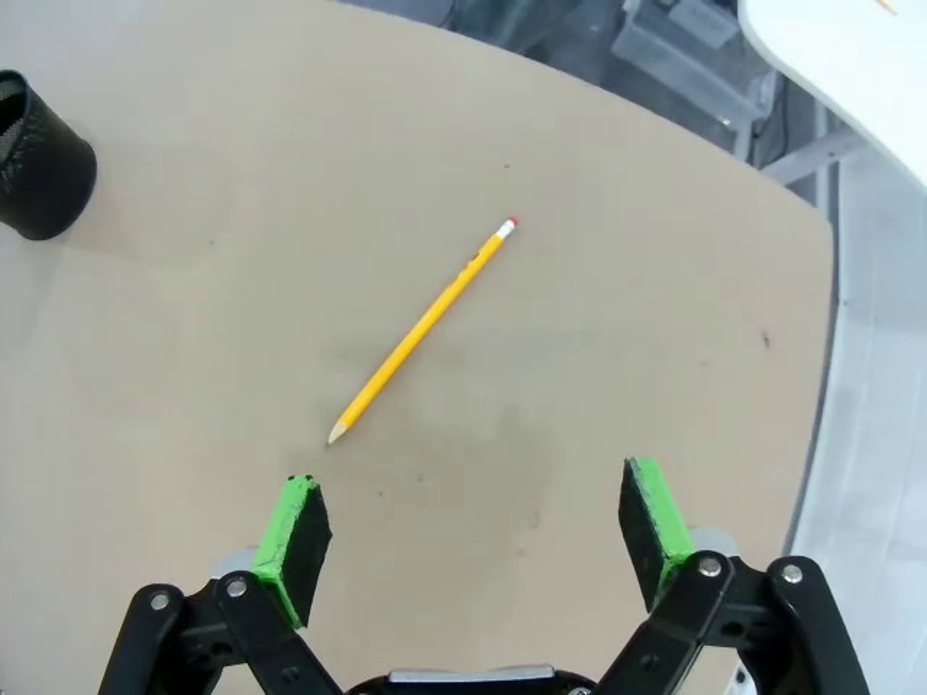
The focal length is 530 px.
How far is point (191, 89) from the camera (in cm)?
29.4
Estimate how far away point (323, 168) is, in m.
0.308
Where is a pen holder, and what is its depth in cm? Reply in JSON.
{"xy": [47, 162], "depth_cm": 22.3}
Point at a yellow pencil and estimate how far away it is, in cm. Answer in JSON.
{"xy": [494, 242], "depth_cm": 32.1}
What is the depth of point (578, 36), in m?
1.339
